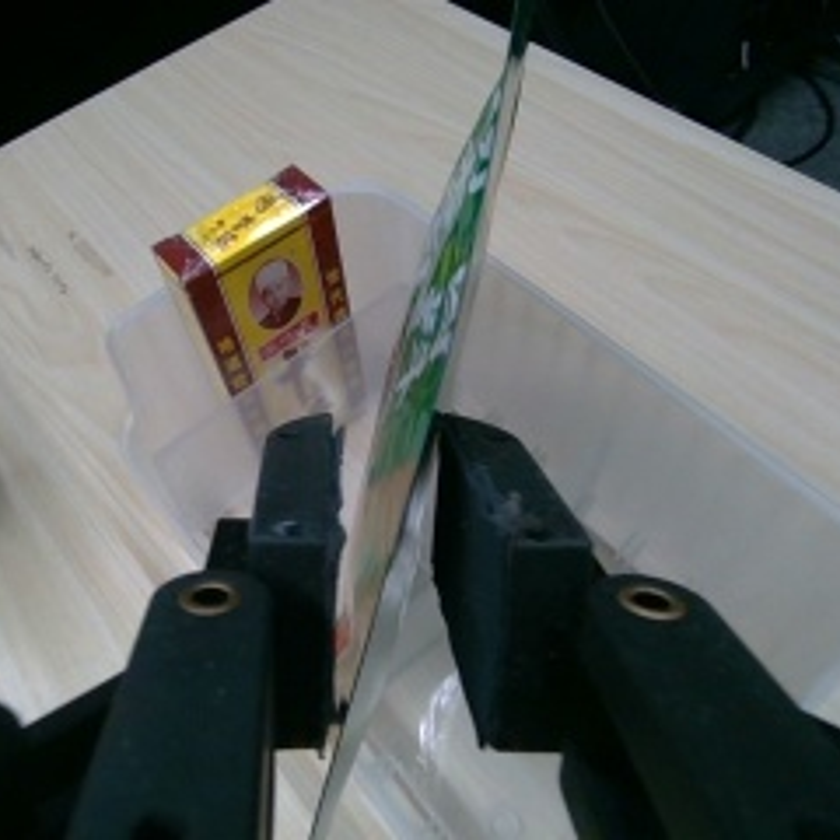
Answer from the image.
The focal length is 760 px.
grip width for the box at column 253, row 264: 0.057 m
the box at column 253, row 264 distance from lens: 0.252 m
